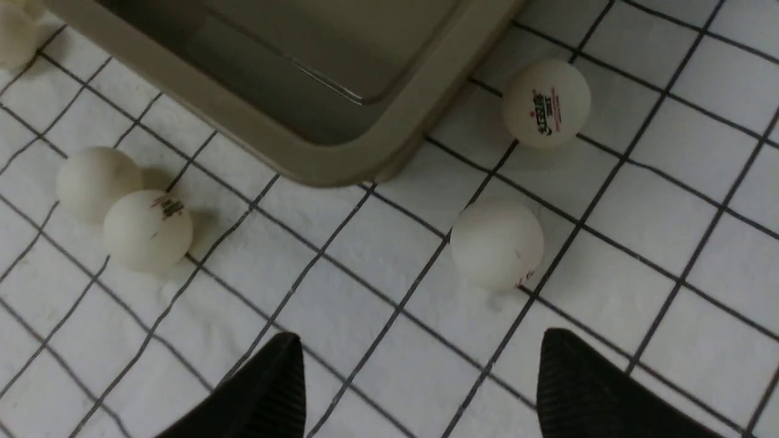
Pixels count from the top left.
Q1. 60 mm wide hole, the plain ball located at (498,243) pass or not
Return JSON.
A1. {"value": true}

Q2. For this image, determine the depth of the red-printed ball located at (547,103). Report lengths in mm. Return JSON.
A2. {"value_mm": 252}

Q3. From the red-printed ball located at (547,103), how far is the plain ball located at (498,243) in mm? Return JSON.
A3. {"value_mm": 69}

